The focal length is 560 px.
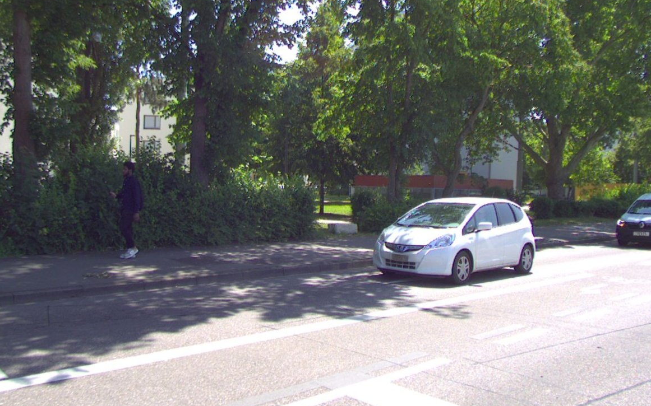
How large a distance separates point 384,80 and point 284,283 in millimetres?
12808

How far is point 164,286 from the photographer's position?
28.4 ft

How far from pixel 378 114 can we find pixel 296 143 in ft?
52.5

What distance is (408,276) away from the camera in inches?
421

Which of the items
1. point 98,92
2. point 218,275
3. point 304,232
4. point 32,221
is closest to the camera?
point 218,275

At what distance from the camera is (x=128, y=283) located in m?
8.32

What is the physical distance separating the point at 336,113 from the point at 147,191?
31.8ft

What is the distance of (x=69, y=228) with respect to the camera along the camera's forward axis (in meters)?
10.8

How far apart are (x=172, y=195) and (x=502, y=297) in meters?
7.35

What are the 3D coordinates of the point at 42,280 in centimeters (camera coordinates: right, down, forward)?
(-425, 113, 787)

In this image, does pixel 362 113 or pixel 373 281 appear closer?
pixel 373 281

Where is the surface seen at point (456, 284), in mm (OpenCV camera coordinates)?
(2185, 1334, 9961)

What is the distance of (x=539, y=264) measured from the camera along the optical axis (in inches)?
537

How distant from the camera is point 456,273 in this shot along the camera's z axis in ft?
33.4

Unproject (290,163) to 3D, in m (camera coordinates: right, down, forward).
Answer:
(-2.09, -2.22, 32.71)

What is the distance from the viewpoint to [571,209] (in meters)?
34.3

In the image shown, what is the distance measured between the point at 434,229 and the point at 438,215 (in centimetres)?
204

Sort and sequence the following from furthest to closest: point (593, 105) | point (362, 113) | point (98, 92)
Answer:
point (593, 105), point (98, 92), point (362, 113)

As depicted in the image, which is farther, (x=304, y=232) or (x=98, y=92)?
(x=98, y=92)

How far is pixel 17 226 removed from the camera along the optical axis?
33.1 feet

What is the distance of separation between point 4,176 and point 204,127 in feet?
17.1

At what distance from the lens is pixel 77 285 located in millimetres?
7817
